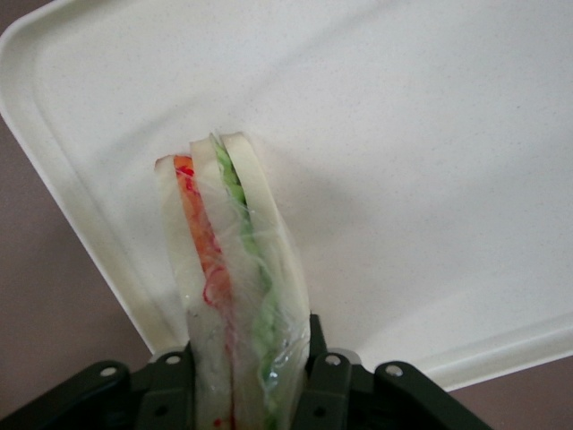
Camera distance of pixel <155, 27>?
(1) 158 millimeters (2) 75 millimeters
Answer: 1
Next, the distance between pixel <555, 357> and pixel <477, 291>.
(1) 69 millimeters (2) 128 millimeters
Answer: 1
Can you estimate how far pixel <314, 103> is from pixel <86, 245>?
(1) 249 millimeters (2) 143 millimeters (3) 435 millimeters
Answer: 2
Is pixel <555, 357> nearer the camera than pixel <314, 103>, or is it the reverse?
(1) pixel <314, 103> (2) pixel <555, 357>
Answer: 1
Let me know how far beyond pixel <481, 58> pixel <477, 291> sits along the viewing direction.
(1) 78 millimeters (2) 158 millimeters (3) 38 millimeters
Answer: 3
